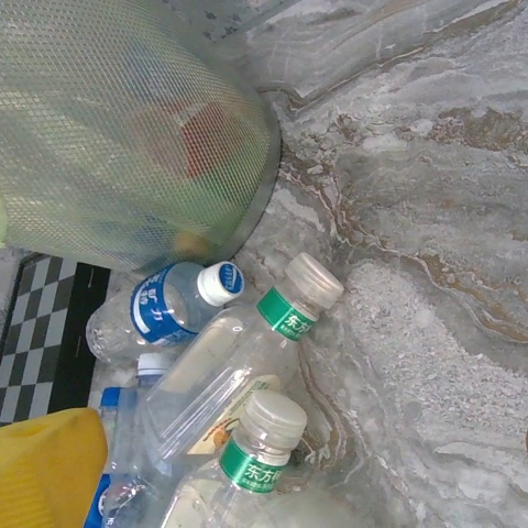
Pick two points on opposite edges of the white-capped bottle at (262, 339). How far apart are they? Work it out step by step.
Real size ~ 17.1 cm
Endpoints: (149, 453), (329, 273)
Apparent size = sqrt((329 - 149)**2 + (453 - 273)**2) = 255 px
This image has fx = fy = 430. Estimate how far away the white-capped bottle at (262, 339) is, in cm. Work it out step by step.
Distance from the camera = focal length * real size / apparent size = 430 * 17.1 / 255 = 28.8 cm
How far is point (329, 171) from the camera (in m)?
0.344
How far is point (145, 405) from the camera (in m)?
0.296
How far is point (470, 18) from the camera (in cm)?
30.2
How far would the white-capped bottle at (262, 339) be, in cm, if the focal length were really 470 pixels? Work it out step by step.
Distance from the camera = focal length * real size / apparent size = 470 * 17.1 / 255 = 31.5 cm
